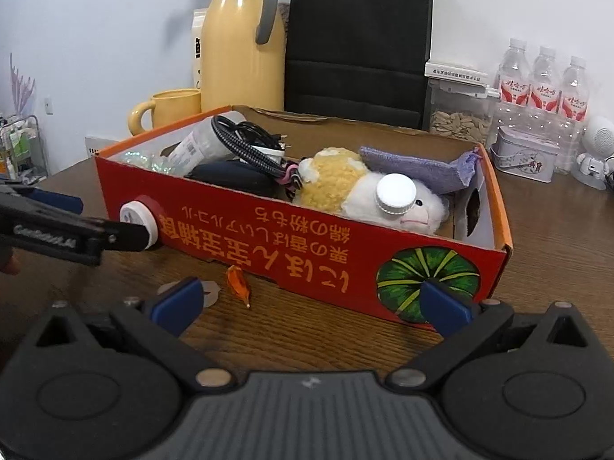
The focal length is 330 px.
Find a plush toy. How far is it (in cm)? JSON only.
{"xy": [338, 183], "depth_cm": 24.5}
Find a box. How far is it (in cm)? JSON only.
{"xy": [333, 259], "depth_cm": 19.1}
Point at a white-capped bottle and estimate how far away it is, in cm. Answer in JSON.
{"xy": [543, 80], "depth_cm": 46.2}
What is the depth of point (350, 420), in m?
0.04
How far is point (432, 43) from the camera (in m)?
0.55
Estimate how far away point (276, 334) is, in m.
0.19
